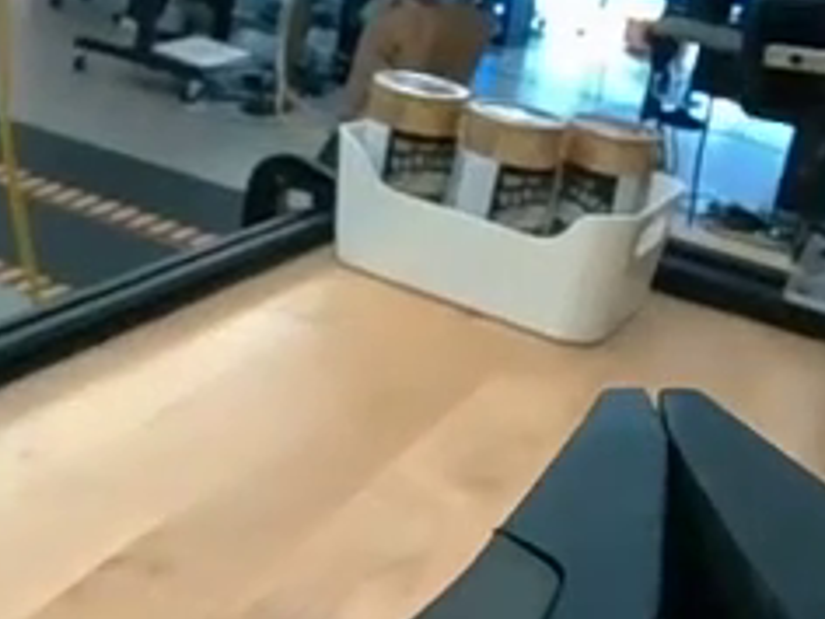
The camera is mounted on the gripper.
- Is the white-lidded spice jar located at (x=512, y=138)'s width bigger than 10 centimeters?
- No.
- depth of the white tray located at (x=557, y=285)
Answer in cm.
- 63.9 centimeters.
